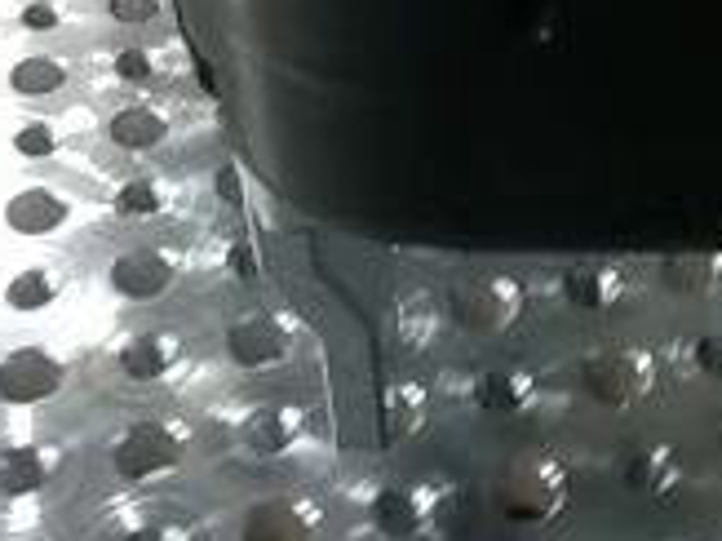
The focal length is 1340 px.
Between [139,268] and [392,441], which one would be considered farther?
[139,268]

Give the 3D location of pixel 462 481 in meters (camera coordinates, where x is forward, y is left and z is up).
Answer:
(0.156, -0.012, -0.025)

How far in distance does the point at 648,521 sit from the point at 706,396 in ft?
0.063

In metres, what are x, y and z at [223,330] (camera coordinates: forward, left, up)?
(0.175, 0.017, -0.008)

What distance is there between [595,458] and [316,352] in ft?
0.125

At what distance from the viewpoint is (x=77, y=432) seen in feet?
0.546

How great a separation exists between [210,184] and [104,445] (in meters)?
0.044

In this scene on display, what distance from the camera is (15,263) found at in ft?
0.610

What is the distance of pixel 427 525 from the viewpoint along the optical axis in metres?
0.153

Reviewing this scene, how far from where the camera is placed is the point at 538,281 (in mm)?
175

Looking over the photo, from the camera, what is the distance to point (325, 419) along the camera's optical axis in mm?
164

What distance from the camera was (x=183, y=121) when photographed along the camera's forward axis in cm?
20.2

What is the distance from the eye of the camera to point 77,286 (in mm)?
182

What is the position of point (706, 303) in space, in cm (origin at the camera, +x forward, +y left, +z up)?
(17.0, -4.4, -0.4)

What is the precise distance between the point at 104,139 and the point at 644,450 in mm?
92

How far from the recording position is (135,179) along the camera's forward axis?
0.195m

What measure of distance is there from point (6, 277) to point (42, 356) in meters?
0.015

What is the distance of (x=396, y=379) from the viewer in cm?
16.7

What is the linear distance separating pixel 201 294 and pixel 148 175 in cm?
2.5
